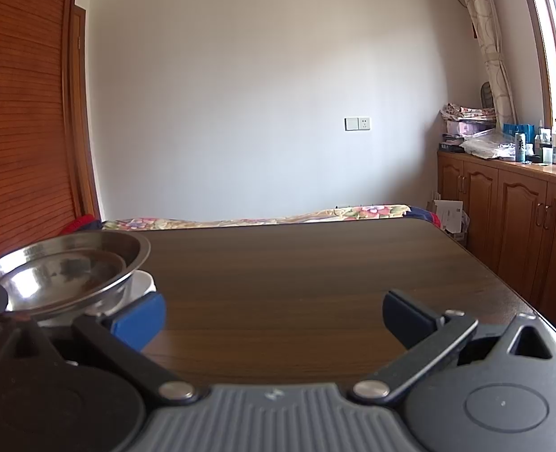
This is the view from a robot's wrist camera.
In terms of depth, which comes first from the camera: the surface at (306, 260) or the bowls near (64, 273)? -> the bowls near (64, 273)
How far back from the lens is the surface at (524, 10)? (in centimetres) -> 121 cm
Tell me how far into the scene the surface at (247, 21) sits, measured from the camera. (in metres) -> 1.98 m
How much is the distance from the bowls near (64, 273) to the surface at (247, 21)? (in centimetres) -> 227 cm
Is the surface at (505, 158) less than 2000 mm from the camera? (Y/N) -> Y
